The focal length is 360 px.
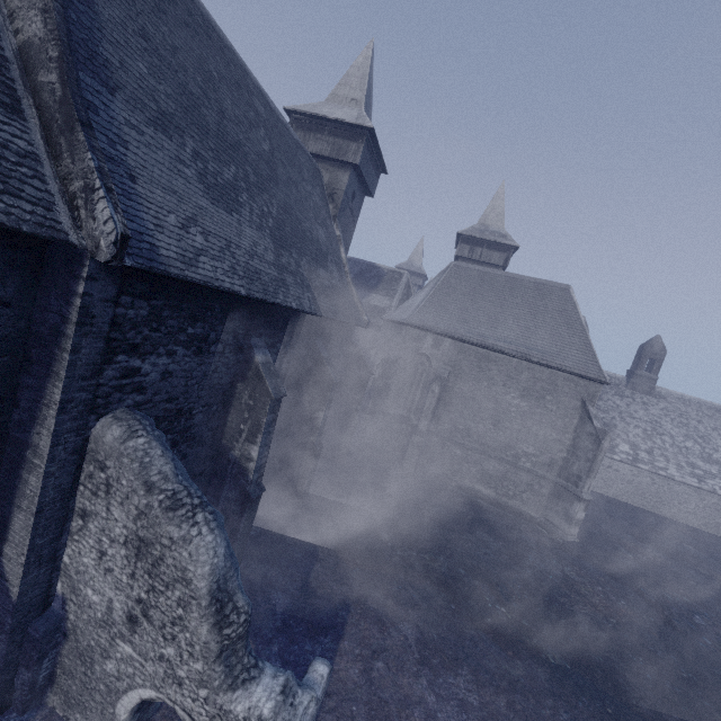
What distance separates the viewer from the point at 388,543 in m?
12.5

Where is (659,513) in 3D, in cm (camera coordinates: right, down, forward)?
(2162, 1104, 2606)

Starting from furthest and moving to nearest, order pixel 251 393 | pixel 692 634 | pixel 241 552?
pixel 692 634, pixel 241 552, pixel 251 393

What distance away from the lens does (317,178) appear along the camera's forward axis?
1593cm

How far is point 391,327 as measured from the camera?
854 inches

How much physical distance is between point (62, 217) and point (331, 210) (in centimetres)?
1398

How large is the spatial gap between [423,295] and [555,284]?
291 inches

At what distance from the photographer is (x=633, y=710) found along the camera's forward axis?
8.77m

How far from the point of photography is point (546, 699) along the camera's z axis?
8.37 m

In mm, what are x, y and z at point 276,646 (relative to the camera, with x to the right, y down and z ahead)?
(-1785, 6074, 7668)

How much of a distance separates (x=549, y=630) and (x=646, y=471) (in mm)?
21740

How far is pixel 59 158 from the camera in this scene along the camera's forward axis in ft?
14.7

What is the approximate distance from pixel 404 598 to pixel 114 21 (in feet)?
45.5

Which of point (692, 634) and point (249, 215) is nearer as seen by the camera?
point (249, 215)

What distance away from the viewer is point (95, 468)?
5.25 meters

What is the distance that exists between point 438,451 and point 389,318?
27.3 ft

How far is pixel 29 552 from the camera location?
16.3 feet

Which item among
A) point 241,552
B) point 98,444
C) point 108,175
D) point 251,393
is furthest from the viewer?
point 241,552

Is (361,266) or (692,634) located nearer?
(692,634)

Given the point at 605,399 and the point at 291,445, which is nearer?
the point at 291,445

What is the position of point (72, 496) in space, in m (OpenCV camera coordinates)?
(-4.25, 2.00, 5.32)

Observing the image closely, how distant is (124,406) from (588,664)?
43.1ft

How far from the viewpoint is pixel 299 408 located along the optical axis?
13.0m
